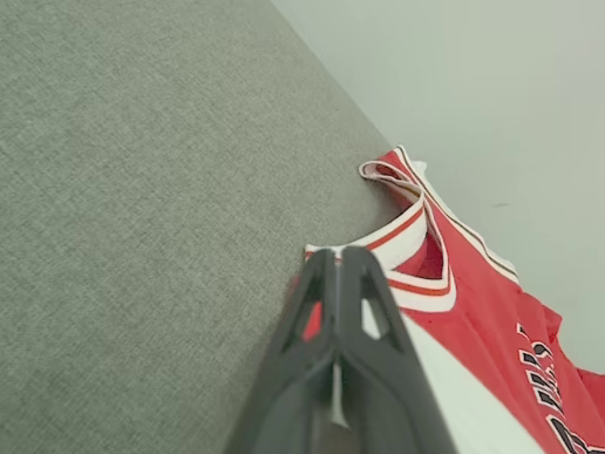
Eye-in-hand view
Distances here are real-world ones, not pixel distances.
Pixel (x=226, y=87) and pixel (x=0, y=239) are 15.3 centimetres apart.
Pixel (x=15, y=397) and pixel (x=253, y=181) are 14.0 centimetres apart.
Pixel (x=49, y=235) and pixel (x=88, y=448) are 6.4 centimetres apart.
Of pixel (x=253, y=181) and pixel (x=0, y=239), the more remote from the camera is pixel (x=253, y=181).
